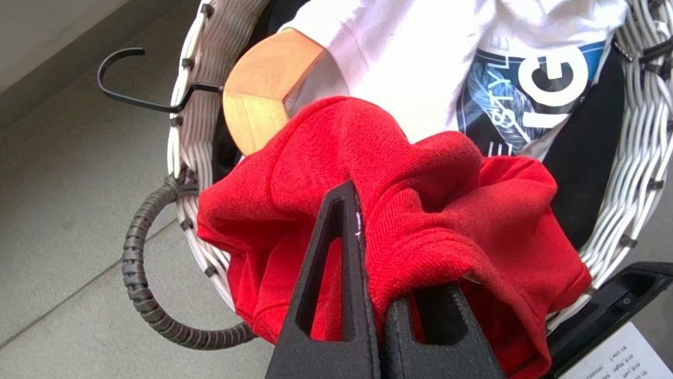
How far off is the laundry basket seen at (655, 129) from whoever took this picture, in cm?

34.8

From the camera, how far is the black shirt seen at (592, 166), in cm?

36.2

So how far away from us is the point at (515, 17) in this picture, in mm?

350

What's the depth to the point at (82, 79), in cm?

64.5

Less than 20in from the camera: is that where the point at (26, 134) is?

no

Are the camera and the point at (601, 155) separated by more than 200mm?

yes

